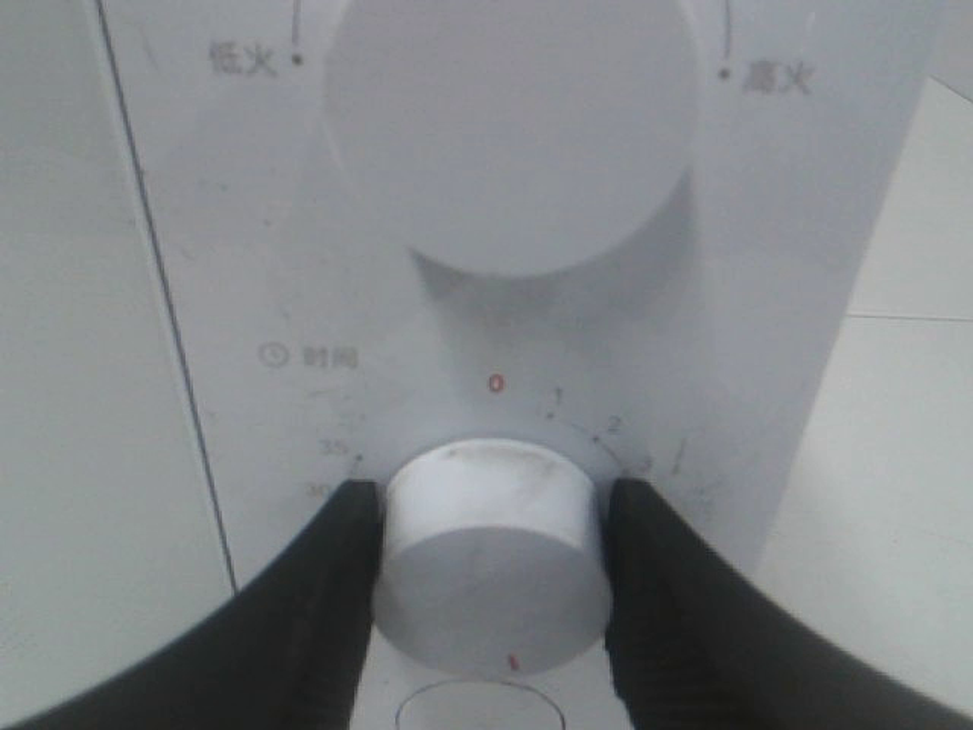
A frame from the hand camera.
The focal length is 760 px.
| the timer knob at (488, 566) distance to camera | 10.9 cm |
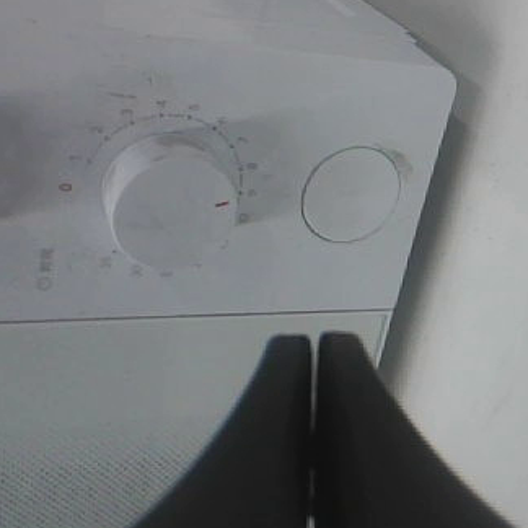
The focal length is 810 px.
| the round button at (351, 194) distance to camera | 26.9 cm |
